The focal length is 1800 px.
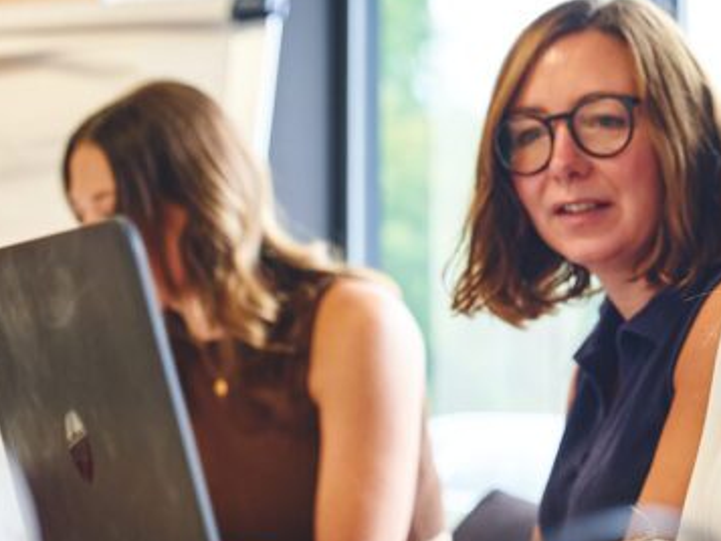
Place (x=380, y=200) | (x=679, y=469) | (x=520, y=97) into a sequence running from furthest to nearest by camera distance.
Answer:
(x=380, y=200), (x=520, y=97), (x=679, y=469)

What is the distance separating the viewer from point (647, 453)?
6.34 ft

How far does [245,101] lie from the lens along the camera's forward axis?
3783 mm

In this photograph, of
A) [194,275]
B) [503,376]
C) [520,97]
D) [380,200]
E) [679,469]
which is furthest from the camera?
[380,200]

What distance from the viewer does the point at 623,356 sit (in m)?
2.04

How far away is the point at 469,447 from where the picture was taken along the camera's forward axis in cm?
346

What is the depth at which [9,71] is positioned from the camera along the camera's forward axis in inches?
156

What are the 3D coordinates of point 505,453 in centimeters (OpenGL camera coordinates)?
(27, -34, -338)

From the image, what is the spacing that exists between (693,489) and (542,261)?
0.82 metres

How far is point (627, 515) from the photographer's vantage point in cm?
189

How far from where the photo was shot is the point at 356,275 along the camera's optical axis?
260 centimetres

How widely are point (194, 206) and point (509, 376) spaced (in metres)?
1.03

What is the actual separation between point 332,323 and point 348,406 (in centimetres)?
13

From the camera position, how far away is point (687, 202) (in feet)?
6.70

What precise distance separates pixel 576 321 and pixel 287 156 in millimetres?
1495

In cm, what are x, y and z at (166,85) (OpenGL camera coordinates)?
(-28, 27, -270)

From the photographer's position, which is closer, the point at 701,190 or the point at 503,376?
the point at 701,190

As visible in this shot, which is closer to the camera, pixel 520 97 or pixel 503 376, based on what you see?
pixel 520 97

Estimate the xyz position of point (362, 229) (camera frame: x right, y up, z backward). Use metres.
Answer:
(0.01, 0.10, -4.40)

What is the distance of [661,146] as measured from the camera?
2.04 metres

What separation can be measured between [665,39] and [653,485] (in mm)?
568

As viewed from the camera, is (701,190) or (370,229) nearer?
(701,190)

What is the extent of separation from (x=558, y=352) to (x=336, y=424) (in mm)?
871
